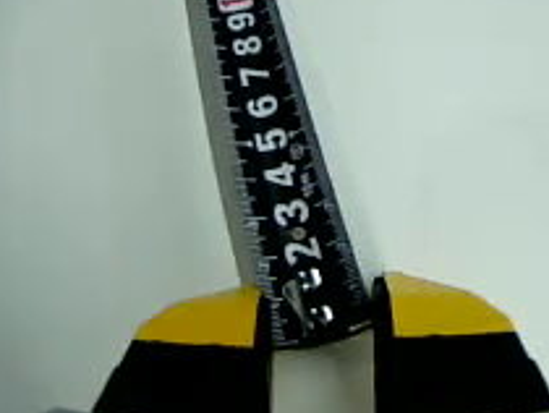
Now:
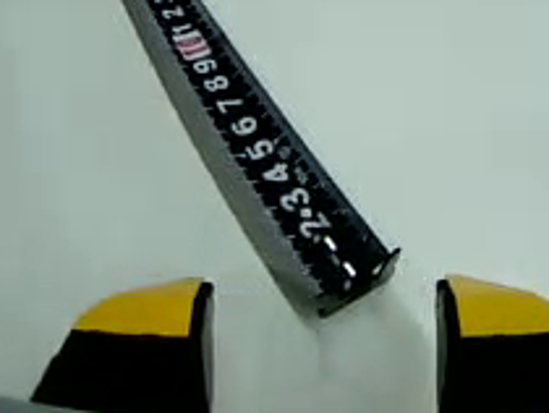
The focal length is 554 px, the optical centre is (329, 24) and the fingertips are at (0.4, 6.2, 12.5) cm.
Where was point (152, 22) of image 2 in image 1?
out of view
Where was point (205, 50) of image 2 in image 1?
[246, 1]
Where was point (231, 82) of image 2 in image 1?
[264, 46]
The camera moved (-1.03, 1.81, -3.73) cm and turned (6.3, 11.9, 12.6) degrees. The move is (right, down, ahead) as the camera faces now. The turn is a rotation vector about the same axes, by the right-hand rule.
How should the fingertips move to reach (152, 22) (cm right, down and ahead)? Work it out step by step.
Match in image 1: out of view, so can't triangulate
Estimated depth ~ 20.4 cm
Right of the camera ~ -6.7 cm
Down from the camera ~ -0.1 cm
Offset = (right, down, depth) - fingertips = (-6.7, -0.1, 20.4) - (0.4, 6.2, 12.5) = (-7.1, -6.3, 7.9) cm
Is that point where the fingertips would close? no
